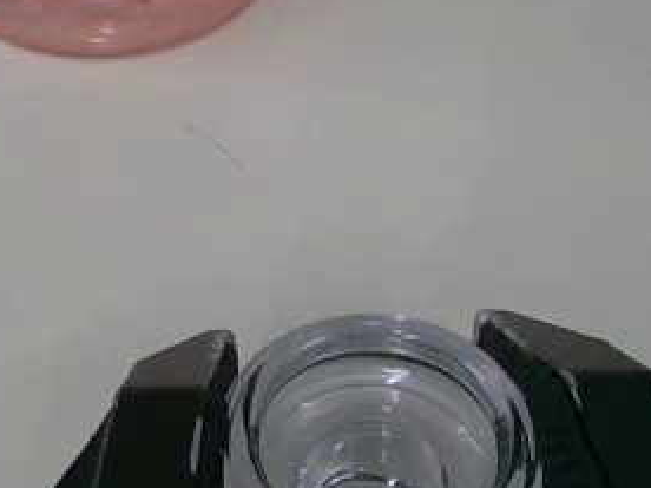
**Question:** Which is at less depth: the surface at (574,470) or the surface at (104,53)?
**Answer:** surface at (574,470)

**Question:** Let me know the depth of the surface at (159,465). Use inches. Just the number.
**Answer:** 3

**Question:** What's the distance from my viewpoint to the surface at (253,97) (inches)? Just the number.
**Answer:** 6

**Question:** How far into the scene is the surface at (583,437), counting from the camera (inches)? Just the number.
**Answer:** 3

